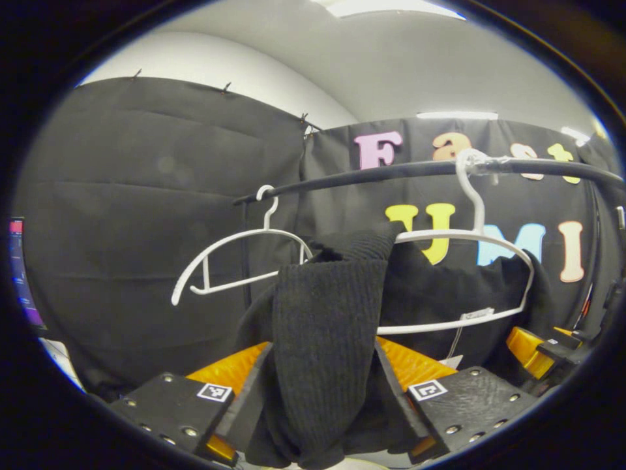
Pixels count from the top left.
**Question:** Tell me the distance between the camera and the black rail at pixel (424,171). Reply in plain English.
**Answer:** 19.3 cm or so.

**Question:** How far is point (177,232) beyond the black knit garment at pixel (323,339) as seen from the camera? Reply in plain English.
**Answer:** Close to 61.6 cm.

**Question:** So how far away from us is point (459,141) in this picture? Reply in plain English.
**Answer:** I'd say 79.9 cm.

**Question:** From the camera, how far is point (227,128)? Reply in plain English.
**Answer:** The depth is 90.2 cm.

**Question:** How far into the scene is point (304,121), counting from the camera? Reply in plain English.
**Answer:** Its depth is about 136.2 cm.

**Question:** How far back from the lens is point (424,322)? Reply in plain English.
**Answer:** Somewhere near 15.9 cm.

